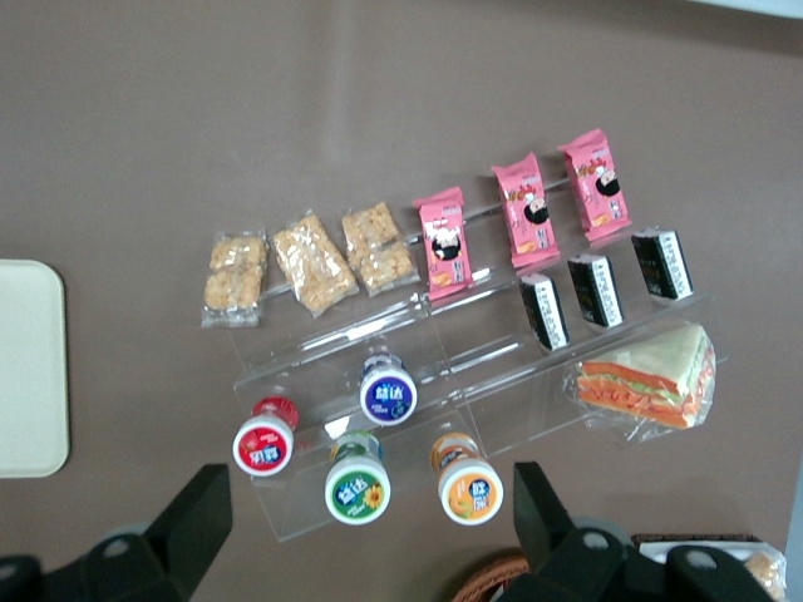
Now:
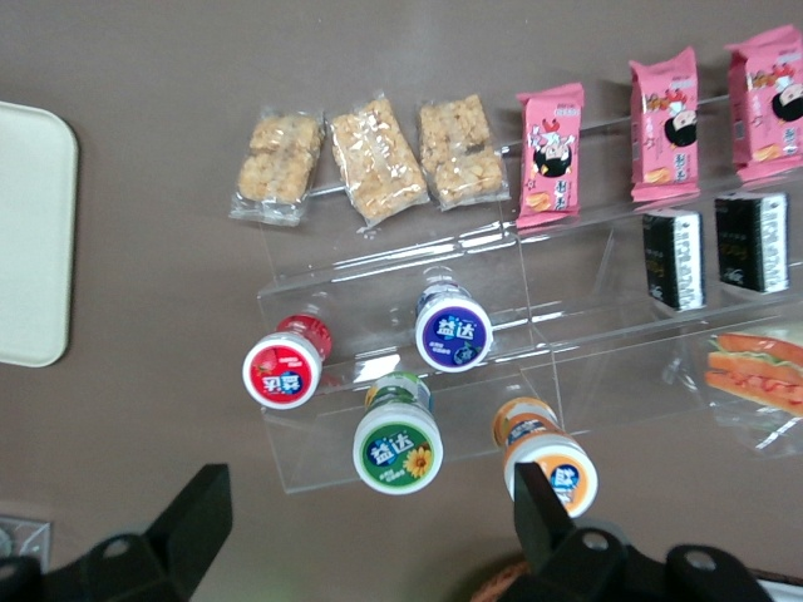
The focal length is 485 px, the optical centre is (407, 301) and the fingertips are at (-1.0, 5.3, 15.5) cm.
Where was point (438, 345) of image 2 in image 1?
[378, 406]
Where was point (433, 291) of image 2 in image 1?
[371, 363]
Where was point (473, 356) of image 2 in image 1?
[405, 410]
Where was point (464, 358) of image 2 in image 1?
[399, 412]
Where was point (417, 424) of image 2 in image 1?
[368, 470]
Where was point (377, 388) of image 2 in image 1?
[337, 446]
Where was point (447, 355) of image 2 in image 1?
[385, 413]
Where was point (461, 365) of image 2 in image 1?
[397, 418]
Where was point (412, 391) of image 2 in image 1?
[363, 444]
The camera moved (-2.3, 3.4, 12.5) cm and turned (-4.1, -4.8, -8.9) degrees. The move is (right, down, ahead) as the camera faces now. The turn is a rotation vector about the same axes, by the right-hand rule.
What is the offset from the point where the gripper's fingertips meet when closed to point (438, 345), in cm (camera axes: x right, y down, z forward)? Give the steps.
Same point in image 1: (378, 406)
Lens distortion: small
Corrected for the turn = (378, 406) rotated by (4.1, 4.8, 8.9) degrees = (406, 368)
Shift in x = 406 - 438 = -32 px
Pixels from centre = 406 - 407 = -1 px
Depth = (focal length * move right - pixels from centre * move ahead) / shift = (485 * (-2.3) - (-1) * 12.5) / (-32) = (-1115.5 - (-12.5)) / (-32) = -1103 / (-32) = 34.5 cm
Right of the camera = (x - centre x) * depth / focal length = (438 - 407) * 34.5 / 485 = 2.2 cm
Down from the camera = (y - centre y) * depth / focal length = (345 - 301) * 34.5 / 485 = 3.1 cm
From the fingertips = (right, down, depth) - fingertips = (2.2, 3.1, 34.5) - (-1.0, 5.3, 15.5) = (3.2, -2.2, 19.0) cm
Is that point where the fingertips would close? no
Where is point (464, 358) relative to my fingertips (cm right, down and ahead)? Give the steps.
Same point in image 1: (399, 412)
Lens distortion: small
Corrected for the turn = (399, 412) rotated by (4.1, 4.8, 8.9) degrees = (425, 377)
Shift in x = 425 - 464 = -39 px
Pixels from centre = 425 - 407 = 18 px
Depth = (focal length * move right - pixels from centre * move ahead) / shift = (485 * (-2.3) - 18 * 12.5) / (-39) = (-1115.5 - 225) / (-39) = -1340.5 / (-39) = 34.4 cm
Right of the camera = (x - centre x) * depth / focal length = (464 - 407) * 34.4 / 485 = 4.0 cm
Down from the camera = (y - centre y) * depth / focal length = (358 - 301) * 34.4 / 485 = 4.0 cm
From the fingertips = (right, down, depth) - fingertips = (4.0, 4.0, 34.4) - (-1.0, 5.3, 15.5) = (5.0, -1.3, 18.9) cm
Is that point where the fingertips would close? no
